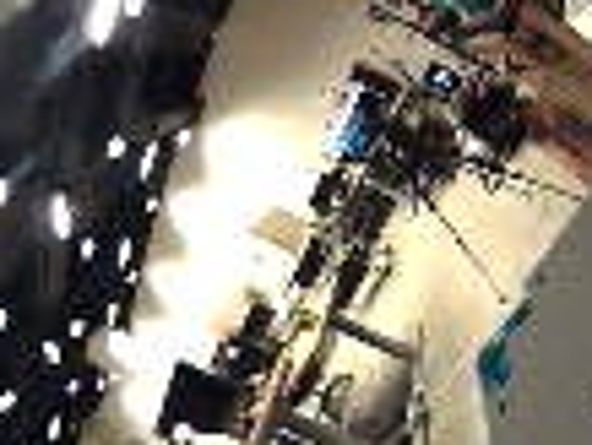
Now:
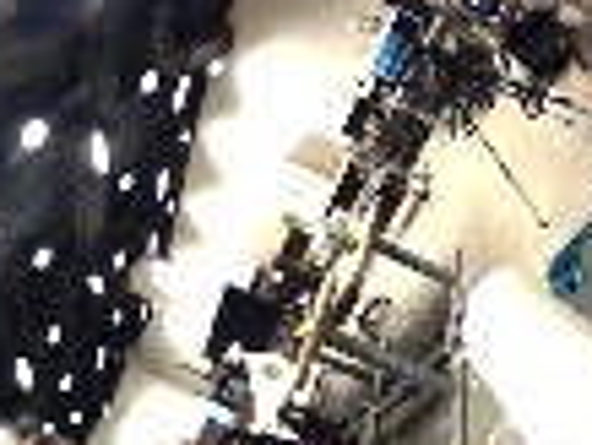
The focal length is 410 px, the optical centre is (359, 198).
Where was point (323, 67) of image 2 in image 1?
[285, 144]
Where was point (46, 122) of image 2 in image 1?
[8, 180]
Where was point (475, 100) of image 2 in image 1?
[435, 176]
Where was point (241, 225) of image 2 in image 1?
[203, 298]
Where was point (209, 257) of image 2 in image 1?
[169, 330]
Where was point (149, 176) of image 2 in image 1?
[111, 244]
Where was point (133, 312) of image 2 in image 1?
[89, 383]
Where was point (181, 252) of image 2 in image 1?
[143, 323]
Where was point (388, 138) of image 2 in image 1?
[353, 211]
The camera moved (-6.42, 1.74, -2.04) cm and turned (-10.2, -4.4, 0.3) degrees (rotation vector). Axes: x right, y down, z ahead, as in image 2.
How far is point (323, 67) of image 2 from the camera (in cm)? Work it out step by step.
In image 1: (285, 144)
Lens distortion: small
Without the rotation = (285, 144) rotated by (10.2, 4.4, -0.3) degrees = (314, 68)
Parallax in x = 314 - 323 = -9 px, too small to triangulate
Depth by eye ≈ 563.8 cm
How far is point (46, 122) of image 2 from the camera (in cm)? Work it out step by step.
In image 1: (8, 180)
Lens distortion: too large to triangulate
Depth by eye ≈ 362.7 cm
